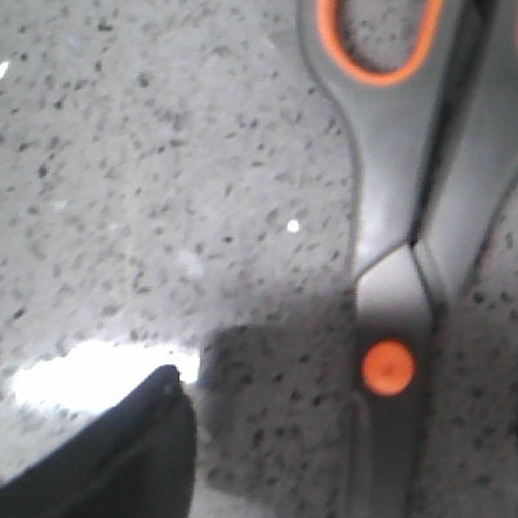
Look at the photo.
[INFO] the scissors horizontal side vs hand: Right.
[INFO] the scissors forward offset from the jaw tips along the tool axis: 0.017 metres.
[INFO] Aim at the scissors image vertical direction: Up.
